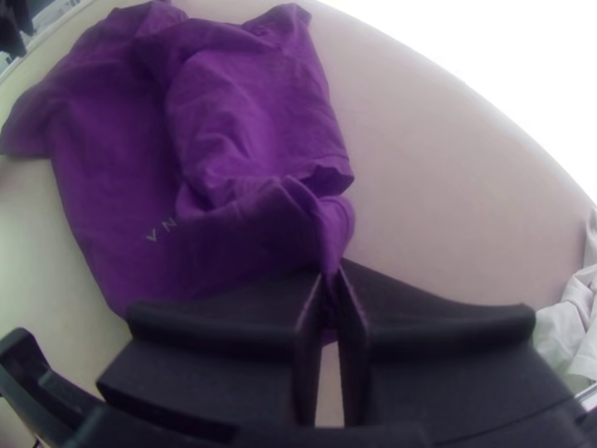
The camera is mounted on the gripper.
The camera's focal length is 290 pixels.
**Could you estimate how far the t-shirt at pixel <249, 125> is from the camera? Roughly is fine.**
21cm

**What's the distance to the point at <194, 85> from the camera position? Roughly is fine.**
22cm

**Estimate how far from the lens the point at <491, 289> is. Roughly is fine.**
23cm

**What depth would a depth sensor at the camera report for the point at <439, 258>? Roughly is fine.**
24cm

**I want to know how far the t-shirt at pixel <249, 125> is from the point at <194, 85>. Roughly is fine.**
7cm

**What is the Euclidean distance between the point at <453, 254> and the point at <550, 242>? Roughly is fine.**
15cm

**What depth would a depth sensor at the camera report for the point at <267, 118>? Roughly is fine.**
23cm

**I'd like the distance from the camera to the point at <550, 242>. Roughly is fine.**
24cm

